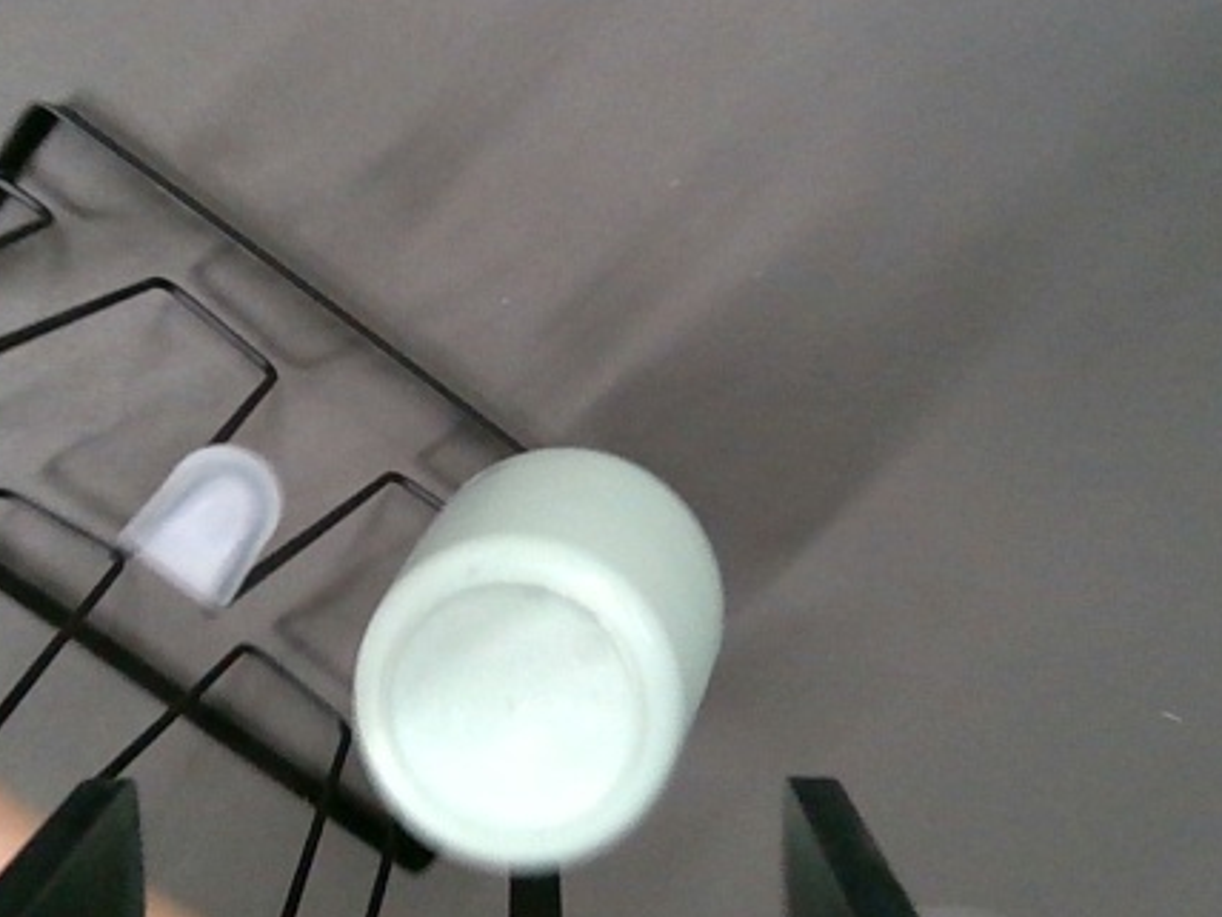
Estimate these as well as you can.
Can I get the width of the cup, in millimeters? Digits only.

55

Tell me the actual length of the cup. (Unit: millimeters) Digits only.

86

